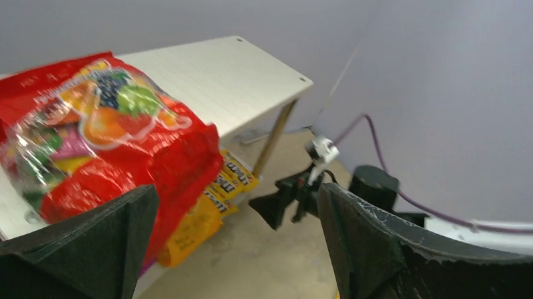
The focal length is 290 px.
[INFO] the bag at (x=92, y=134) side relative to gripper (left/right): Left.
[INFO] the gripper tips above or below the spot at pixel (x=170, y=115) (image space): Below.
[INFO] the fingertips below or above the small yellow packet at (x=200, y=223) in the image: Above.
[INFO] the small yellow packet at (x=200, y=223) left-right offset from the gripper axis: Left: 8.7 cm.
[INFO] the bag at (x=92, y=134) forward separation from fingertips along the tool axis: 6.0 cm.
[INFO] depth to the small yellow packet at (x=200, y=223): 51.8 cm.
